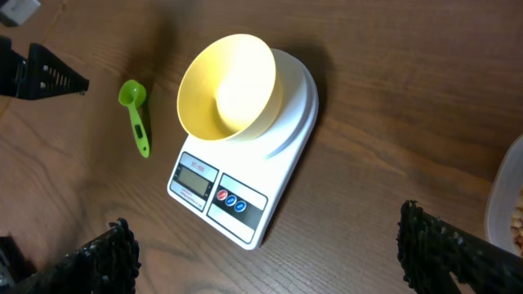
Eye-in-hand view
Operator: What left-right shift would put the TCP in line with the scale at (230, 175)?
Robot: left 3.5 cm
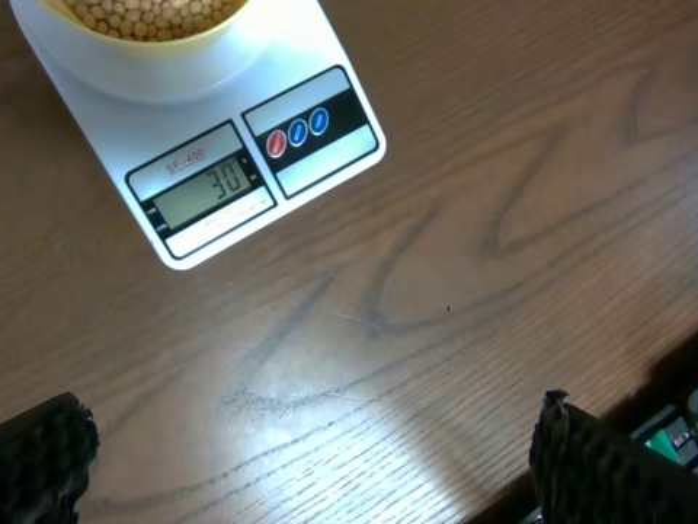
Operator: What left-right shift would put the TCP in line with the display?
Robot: left 5.5 cm
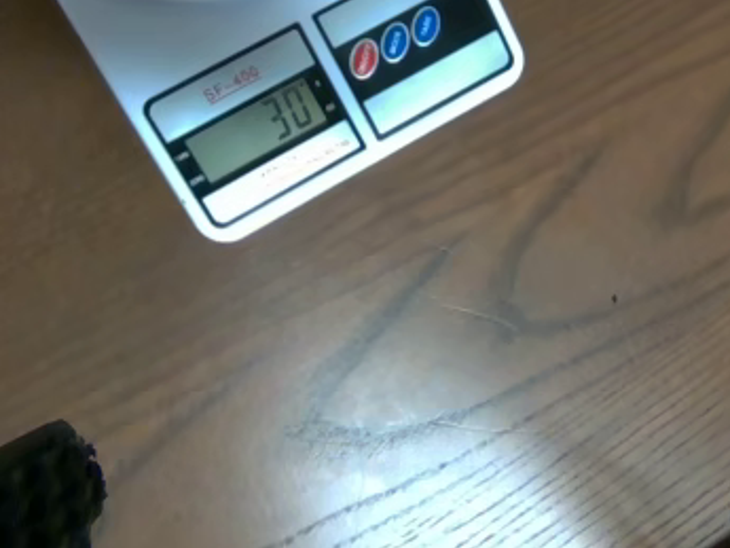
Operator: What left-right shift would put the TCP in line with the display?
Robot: left 5.5 cm
